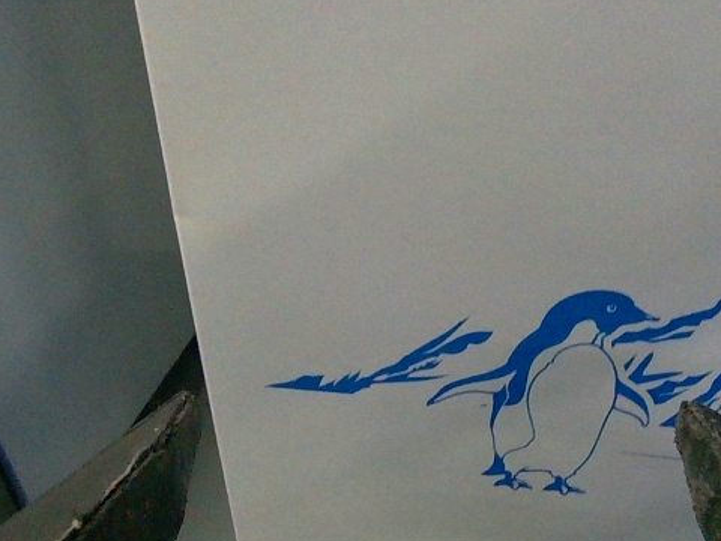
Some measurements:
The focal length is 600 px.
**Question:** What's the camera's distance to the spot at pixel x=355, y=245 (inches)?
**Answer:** 10.1

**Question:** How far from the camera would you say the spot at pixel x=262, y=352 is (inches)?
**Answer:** 11.8

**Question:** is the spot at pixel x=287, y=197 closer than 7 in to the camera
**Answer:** no

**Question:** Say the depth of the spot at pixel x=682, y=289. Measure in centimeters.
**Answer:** 24.3

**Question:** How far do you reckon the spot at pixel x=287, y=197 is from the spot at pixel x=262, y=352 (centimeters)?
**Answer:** 8.8

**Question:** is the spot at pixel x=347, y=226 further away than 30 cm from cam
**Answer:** no

